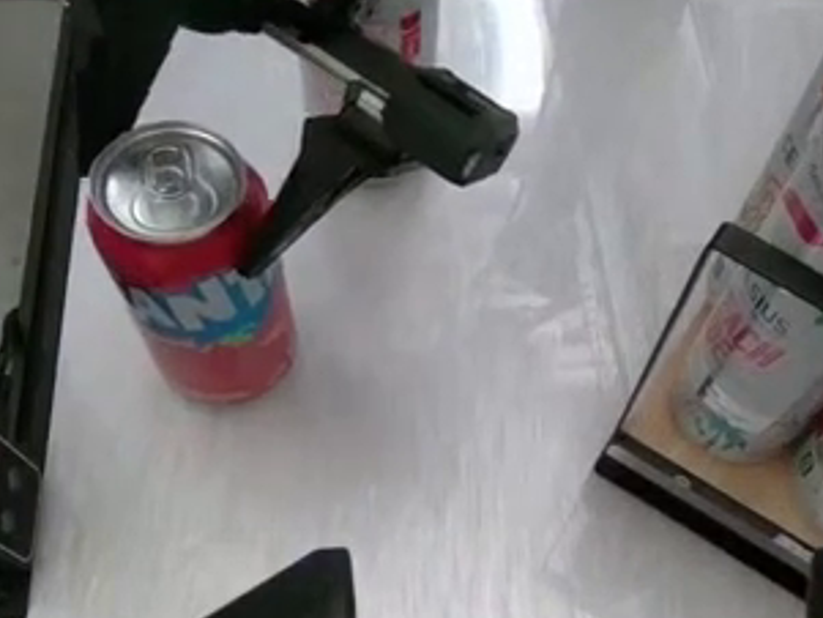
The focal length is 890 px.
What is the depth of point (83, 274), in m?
0.440
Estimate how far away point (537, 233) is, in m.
0.480
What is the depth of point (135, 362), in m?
0.424
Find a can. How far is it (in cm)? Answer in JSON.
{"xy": [195, 261], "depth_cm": 31.3}
